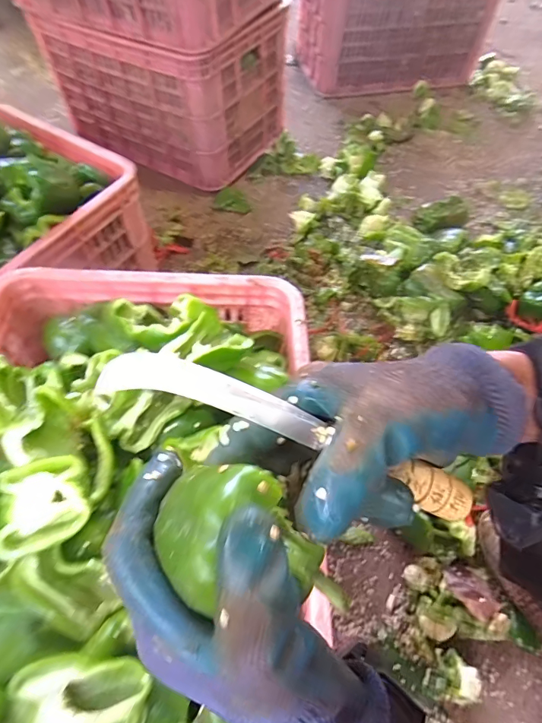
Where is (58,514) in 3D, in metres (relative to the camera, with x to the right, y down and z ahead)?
(-0.156, 0.112, 0.312)

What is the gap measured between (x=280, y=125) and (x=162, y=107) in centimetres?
32.1

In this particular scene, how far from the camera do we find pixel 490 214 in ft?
3.38

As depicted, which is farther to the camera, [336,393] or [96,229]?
[96,229]

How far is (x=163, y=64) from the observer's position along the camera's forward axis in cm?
84.7

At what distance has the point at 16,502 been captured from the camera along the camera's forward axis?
31.2 centimetres

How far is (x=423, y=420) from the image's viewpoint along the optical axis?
19.4cm

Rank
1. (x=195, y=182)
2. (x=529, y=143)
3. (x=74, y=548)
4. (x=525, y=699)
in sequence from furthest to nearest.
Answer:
(x=529, y=143) → (x=195, y=182) → (x=525, y=699) → (x=74, y=548)

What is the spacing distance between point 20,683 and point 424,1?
60.83 inches

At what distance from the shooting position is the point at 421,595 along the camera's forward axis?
571mm

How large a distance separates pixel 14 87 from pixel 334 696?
1.69 meters

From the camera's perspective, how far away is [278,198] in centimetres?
106.2

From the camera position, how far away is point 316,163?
1095 mm

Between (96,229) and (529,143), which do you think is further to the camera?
(529,143)

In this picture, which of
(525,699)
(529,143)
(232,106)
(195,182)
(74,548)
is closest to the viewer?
(74,548)

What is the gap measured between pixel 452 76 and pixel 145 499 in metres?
1.60

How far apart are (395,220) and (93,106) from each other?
0.77 m

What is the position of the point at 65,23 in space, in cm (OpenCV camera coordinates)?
(-42.3, -69.6, 88.8)

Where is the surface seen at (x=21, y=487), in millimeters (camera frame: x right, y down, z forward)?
(-186, 94, 318)

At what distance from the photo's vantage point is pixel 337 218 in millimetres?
989

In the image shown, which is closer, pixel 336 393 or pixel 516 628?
pixel 336 393

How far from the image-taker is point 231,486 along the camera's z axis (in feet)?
0.60

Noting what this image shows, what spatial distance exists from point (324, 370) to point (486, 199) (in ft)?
3.45
